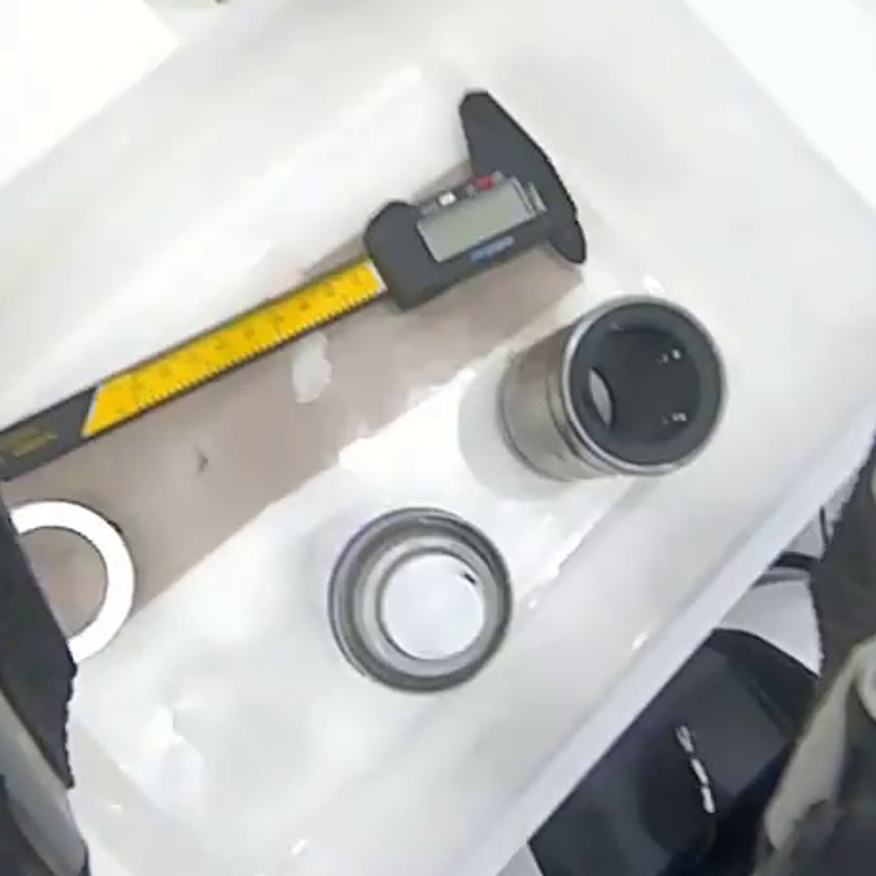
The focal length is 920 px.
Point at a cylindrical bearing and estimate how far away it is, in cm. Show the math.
Pixel: (627, 387)
Opposite edges: (607, 302), (616, 474)
Size in pixels = √((616 − 607)² + (474 − 302)²) = 172 px
Physical size ≈ 4.9 cm
Depth = focal length × physical size ÷ size in pixels = 920 × 4.9 ÷ 172 = 26.2 cm
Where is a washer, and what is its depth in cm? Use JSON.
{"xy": [72, 519], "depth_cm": 27.7}
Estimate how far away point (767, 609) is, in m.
0.815
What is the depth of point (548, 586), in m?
0.319
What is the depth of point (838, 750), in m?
0.086
